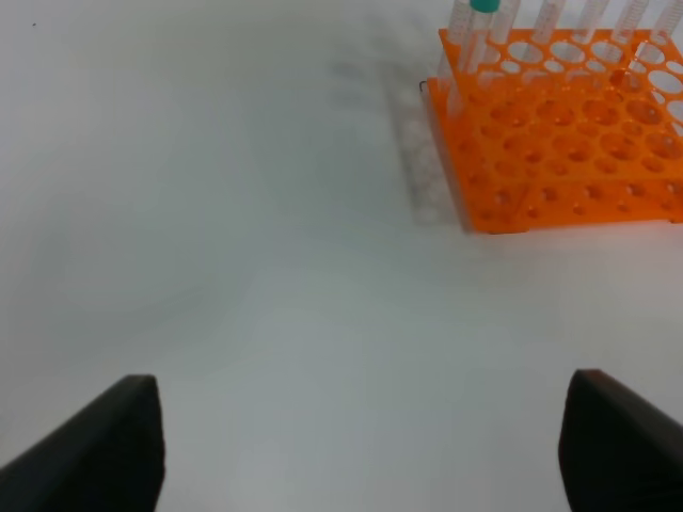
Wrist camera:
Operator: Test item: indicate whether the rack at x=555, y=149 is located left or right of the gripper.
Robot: Right.
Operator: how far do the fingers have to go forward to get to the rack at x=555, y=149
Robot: Roughly 34.9 cm.
